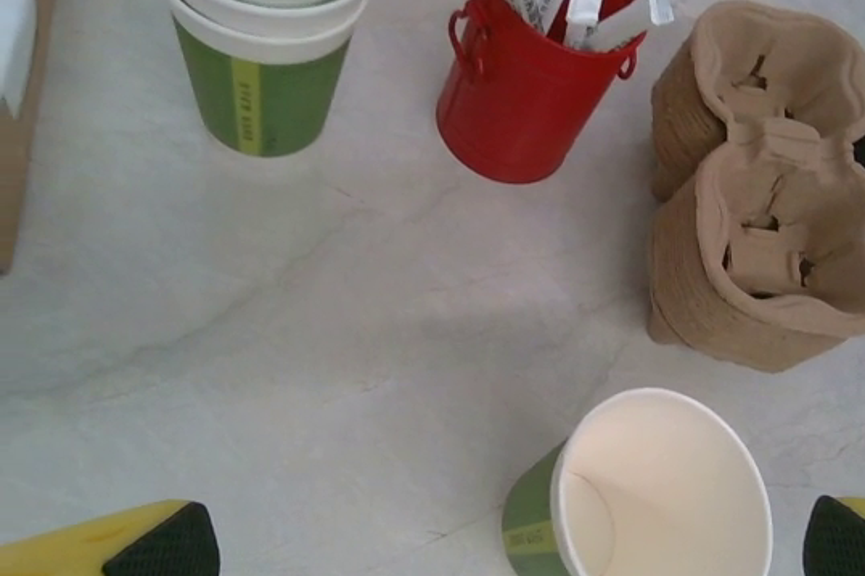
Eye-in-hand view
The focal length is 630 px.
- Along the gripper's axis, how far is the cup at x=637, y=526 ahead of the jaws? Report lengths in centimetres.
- approx. 16.0 centimetres
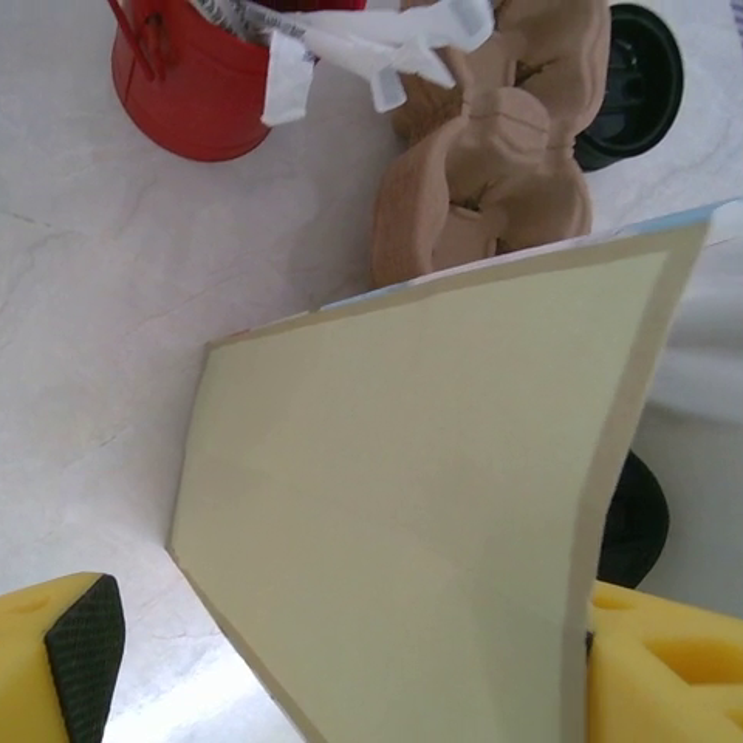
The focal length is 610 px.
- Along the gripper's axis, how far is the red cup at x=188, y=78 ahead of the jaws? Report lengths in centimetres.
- approx. 20.8 centimetres
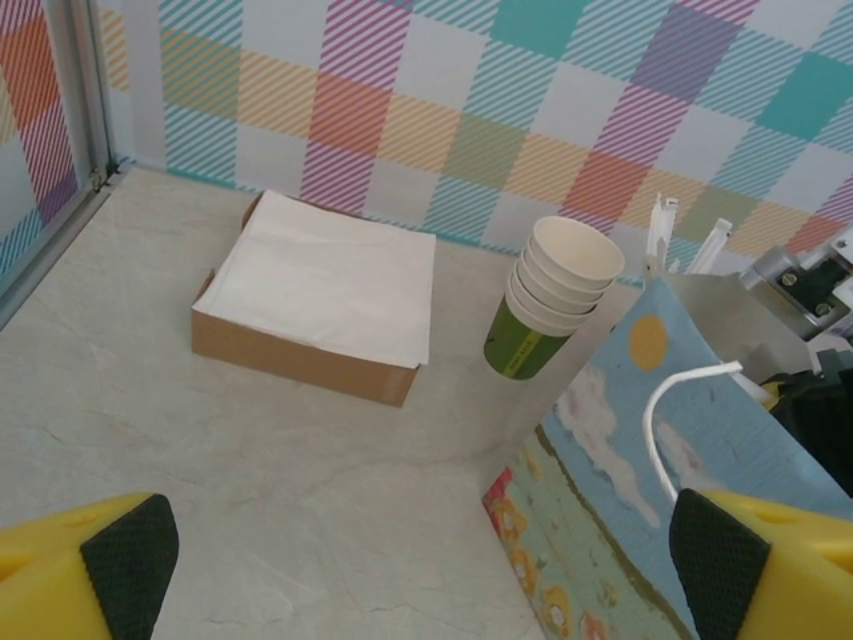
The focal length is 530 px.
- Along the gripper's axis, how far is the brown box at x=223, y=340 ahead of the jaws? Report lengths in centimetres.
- approx. 34.3 centimetres
